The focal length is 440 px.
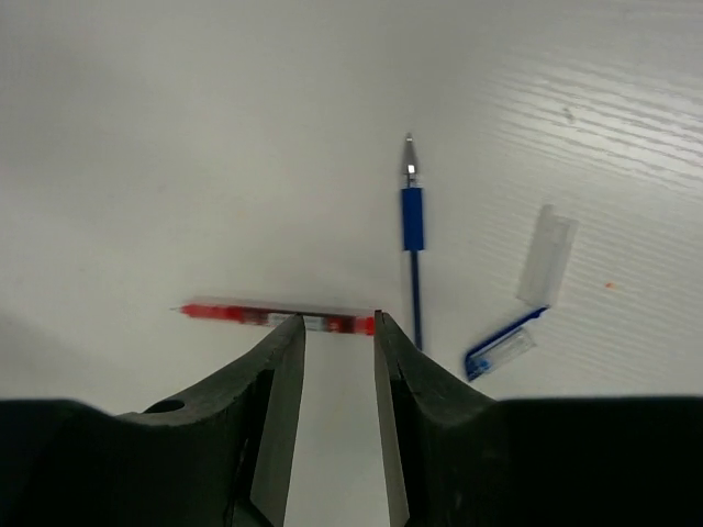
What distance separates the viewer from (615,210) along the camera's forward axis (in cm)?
18.3

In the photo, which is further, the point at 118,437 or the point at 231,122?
the point at 231,122

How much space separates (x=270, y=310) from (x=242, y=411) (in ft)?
0.537

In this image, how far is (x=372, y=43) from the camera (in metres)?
0.204

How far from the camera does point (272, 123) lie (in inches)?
8.78

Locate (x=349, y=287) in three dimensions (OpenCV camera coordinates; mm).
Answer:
(-2, 10, 221)

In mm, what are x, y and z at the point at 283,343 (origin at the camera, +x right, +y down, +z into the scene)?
(-18, 20, 112)

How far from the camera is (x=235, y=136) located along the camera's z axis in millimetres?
230

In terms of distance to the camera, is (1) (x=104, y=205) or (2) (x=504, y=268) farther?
(1) (x=104, y=205)

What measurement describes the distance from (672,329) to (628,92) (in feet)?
0.331

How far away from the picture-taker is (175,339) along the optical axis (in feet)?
0.839

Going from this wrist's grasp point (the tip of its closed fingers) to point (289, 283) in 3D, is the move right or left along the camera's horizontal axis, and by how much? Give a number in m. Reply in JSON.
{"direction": "left", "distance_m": 0.029}

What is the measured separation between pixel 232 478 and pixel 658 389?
0.635 ft

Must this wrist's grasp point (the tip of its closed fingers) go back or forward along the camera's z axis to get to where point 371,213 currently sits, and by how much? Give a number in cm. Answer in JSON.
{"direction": "forward", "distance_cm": 6.4}

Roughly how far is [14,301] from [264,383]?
29.3cm

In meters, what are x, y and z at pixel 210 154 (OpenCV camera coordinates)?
(-0.078, -0.061, 0.235)

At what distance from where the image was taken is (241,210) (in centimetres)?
23.4

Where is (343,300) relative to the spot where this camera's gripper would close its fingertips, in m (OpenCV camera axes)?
(0.000, -0.002, 0.073)

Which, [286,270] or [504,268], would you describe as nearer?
[504,268]

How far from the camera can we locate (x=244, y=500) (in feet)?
0.232

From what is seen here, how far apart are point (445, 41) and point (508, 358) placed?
14.7 cm

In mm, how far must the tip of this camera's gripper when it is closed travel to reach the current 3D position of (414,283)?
70

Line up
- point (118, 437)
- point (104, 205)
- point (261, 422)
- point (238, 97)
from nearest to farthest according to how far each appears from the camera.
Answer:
point (118, 437)
point (261, 422)
point (238, 97)
point (104, 205)

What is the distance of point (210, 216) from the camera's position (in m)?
0.240

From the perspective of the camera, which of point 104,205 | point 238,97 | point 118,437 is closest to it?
point 118,437

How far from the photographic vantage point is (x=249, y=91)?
225mm

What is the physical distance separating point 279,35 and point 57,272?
204 mm
